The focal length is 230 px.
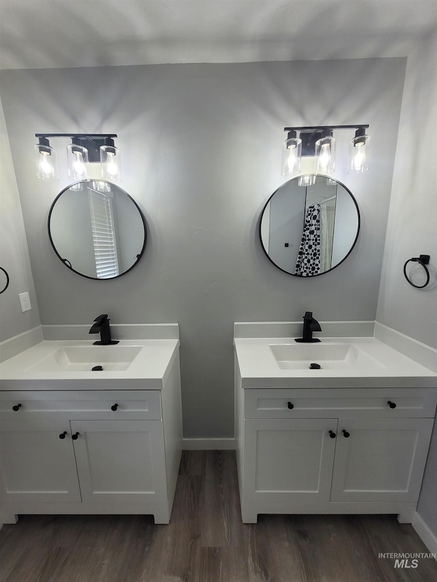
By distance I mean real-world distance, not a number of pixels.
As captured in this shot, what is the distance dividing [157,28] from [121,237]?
1.04 m

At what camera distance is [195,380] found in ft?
5.40

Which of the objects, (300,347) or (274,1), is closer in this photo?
(274,1)

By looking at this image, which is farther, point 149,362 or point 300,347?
point 300,347

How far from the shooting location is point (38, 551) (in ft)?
3.86

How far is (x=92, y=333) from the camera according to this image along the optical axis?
151 centimetres

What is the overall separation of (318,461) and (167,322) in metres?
1.15

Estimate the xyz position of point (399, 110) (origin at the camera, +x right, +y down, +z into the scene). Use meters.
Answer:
(1.04, -1.04, 1.33)

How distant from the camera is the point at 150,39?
3.84ft

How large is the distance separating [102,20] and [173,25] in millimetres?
323

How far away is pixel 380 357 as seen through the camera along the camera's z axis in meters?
1.30

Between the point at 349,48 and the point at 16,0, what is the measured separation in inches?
62.0

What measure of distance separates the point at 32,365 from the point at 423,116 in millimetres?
2453

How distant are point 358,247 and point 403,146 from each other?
0.59 m

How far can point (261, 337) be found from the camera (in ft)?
5.17

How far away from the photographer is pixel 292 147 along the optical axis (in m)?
1.24

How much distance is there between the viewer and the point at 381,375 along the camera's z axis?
1118 millimetres

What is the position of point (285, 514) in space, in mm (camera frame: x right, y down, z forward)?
(374, 1241, 1288)

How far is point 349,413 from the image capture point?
3.78ft

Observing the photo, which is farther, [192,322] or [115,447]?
[192,322]

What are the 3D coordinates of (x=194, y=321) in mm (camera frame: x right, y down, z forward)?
(-164, 204, 1570)
